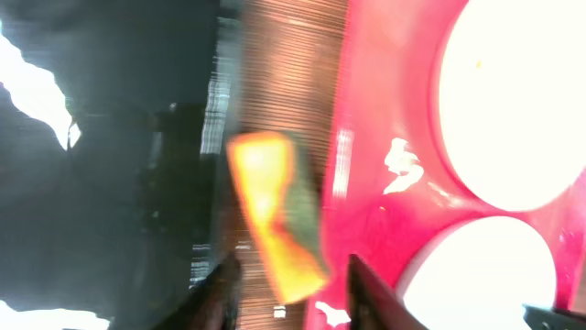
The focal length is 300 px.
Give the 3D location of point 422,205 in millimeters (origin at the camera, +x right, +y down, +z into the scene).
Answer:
(102, 32, 235)

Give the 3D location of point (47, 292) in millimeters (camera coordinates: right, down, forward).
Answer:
(-131, 67, 156)

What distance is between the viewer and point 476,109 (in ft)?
0.77

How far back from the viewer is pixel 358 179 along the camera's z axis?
0.21 meters

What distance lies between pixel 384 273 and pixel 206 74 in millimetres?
193

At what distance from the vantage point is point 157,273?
17.3cm

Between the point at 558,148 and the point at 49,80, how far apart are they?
0.38 m

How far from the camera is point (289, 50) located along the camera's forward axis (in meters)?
0.19

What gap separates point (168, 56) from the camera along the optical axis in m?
0.16

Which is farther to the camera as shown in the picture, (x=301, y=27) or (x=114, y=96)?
(x=301, y=27)

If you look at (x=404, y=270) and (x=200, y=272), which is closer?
(x=200, y=272)

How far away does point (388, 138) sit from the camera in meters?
0.22

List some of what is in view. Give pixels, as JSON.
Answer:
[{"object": "sponge", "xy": [273, 215]}]

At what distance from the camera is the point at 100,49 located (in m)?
0.15

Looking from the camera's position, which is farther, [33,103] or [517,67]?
[517,67]

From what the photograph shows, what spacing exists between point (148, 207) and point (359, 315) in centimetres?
13.6

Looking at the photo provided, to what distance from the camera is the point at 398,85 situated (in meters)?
0.21

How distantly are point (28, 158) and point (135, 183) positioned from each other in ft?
0.16
